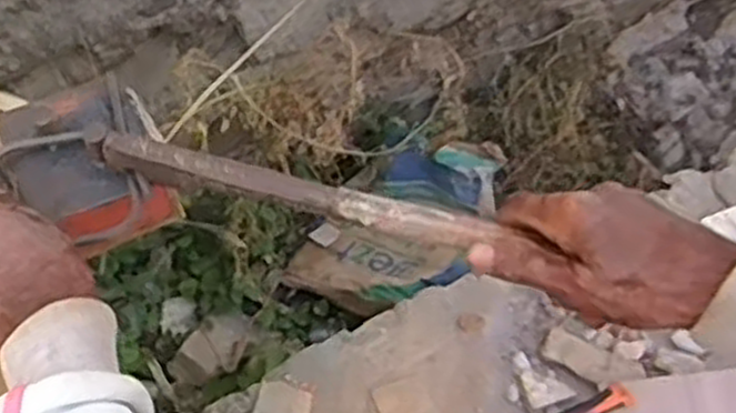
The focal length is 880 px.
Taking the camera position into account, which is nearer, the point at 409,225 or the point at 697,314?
the point at 697,314

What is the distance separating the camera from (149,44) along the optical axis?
5.555 ft

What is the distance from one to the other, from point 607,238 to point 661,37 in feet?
7.48

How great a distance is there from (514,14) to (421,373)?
1.02 metres

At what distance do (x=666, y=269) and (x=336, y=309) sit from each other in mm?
1642

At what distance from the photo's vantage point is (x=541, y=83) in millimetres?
2338

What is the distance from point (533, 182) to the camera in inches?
88.94

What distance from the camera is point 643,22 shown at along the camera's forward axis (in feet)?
8.46

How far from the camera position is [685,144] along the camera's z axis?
96.27 inches

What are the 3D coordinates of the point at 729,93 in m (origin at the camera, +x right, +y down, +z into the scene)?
(0.950, -0.291, 2.615)

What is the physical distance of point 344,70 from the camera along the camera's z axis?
190.6cm

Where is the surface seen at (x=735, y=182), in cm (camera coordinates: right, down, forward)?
(68.3, -3.7, 183.1)

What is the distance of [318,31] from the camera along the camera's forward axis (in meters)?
1.90

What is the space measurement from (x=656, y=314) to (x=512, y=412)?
3.610 ft

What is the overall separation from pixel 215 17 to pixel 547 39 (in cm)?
95.0

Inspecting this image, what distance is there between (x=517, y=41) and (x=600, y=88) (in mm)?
267

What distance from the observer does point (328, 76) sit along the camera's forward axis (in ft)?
6.28

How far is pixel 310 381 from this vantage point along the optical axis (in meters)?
1.57

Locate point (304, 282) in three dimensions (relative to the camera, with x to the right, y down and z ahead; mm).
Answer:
(-153, 181, 2093)
